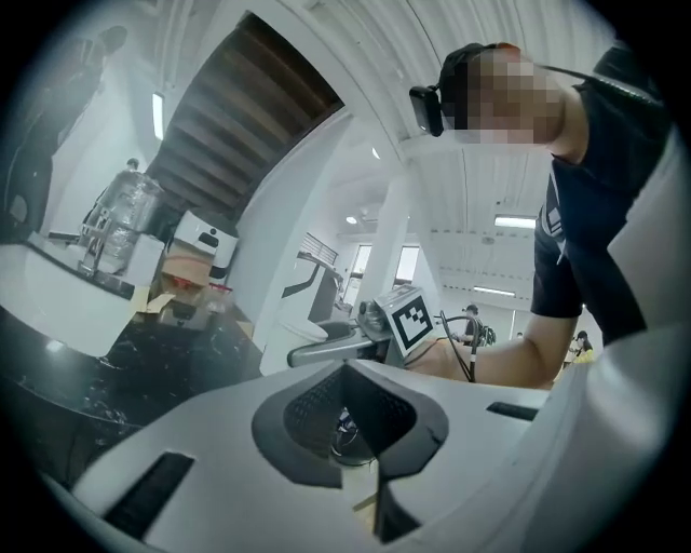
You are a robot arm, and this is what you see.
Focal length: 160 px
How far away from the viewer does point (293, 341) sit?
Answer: approx. 0.192 metres
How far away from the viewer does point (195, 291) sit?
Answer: approx. 0.840 metres
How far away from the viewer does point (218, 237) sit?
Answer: approx. 1.093 metres
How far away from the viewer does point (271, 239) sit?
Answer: approx. 1.040 metres
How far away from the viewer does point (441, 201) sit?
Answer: approx. 2.094 metres
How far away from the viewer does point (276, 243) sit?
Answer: approx. 0.968 metres
